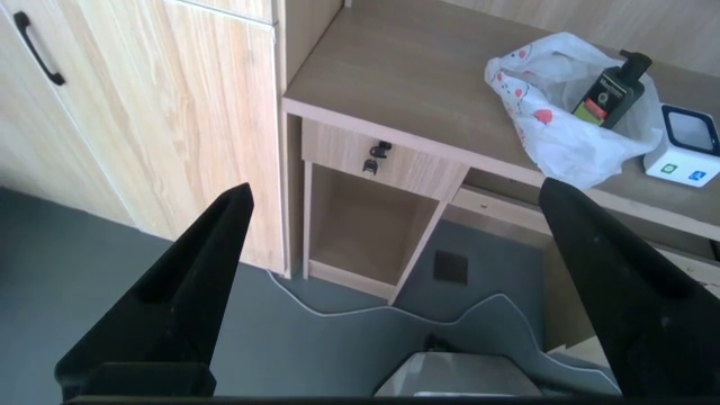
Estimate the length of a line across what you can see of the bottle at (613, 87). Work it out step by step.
Physical size: about 6.6 cm
Edge pixels: (599, 77), (633, 102)
Size in the image = sqrt((633 - 599)^2 + (102 - 77)^2) = 42 px
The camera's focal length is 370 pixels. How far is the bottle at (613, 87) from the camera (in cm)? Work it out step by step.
Depth = focal length * physical size / size in the image = 370 * 6.6 / 42 = 58.1 cm
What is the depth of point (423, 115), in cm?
60.2
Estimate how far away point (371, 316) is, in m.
1.076
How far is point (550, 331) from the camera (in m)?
1.088
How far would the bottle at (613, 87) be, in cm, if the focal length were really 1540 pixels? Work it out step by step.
Depth = focal length * physical size / size in the image = 1540 * 6.6 / 42 = 242.0 cm
